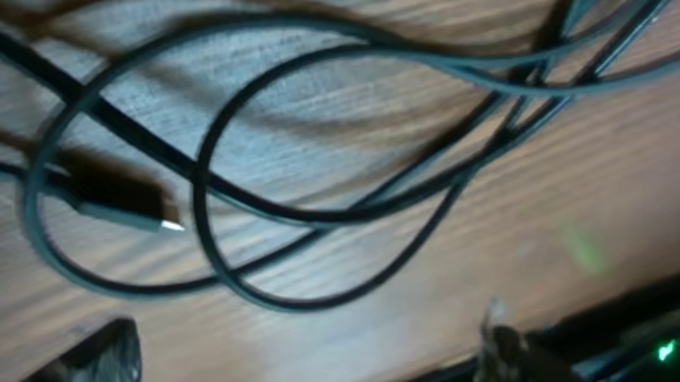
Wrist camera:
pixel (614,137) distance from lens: 204 millimetres
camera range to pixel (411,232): 204 millimetres
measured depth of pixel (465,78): 147 millimetres
